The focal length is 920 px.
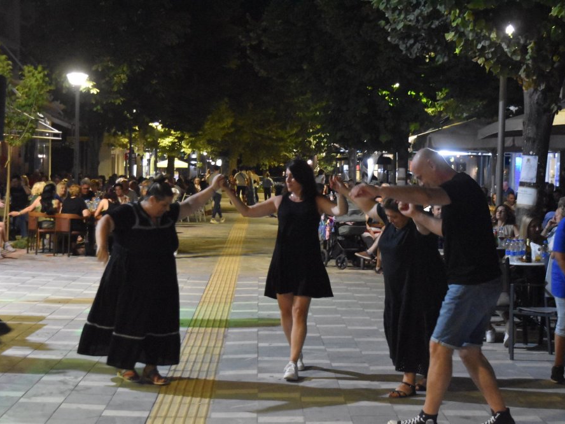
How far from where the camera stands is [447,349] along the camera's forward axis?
19.0 ft

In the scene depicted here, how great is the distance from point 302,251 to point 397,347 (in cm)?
115

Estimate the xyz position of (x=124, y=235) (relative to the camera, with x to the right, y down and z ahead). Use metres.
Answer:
(-1.24, 0.18, 7.20)

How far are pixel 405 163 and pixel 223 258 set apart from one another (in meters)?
7.97

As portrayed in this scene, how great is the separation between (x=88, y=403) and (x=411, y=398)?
2.42 metres

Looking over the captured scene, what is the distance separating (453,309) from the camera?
575cm

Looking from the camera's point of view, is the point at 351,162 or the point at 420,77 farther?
the point at 351,162

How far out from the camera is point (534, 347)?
919cm

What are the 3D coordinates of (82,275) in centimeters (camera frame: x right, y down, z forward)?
(-320, 101, 1462)

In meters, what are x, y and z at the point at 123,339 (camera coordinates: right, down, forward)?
(-1.25, 1.00, 7.20)

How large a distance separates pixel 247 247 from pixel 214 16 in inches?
681

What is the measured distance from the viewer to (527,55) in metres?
11.5

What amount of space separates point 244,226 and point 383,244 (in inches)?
837

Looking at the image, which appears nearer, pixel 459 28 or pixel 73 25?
pixel 459 28

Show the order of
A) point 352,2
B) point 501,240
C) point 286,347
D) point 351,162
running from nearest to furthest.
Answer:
point 286,347 < point 501,240 < point 352,2 < point 351,162

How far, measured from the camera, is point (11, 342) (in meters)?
8.88

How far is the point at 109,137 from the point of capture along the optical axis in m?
44.2

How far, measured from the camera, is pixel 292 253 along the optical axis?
7669mm

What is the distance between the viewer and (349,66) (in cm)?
2201

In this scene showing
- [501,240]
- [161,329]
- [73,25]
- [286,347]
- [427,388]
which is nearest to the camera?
[427,388]

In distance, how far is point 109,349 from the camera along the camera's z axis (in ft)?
24.0

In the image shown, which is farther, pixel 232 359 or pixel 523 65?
pixel 523 65

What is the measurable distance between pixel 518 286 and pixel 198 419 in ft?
14.6
